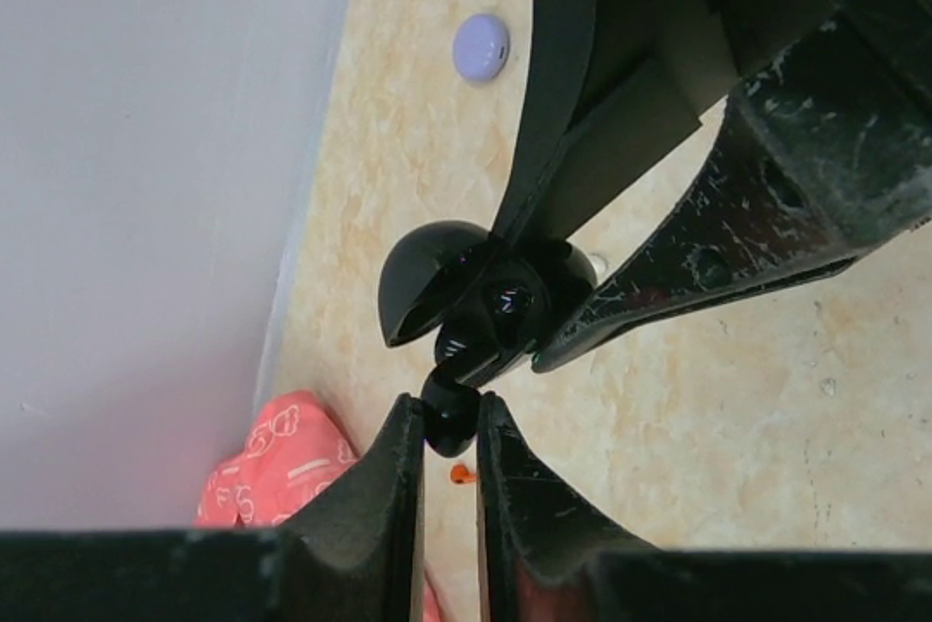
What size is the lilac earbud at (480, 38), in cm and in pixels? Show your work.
Actual span ~ 4.9 cm
Edges: (480, 14), (480, 82)
Span in pixels = 82 - 14 = 68 px
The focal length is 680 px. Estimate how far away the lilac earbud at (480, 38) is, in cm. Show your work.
Distance = focal length * actual span / span in pixels = 680 * 4.9 / 68 = 49.0 cm
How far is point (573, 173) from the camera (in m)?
0.141
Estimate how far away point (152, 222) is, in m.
0.652
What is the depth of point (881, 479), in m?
0.344
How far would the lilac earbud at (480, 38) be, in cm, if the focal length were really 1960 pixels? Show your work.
Distance = focal length * actual span / span in pixels = 1960 * 4.9 / 68 = 141.2 cm
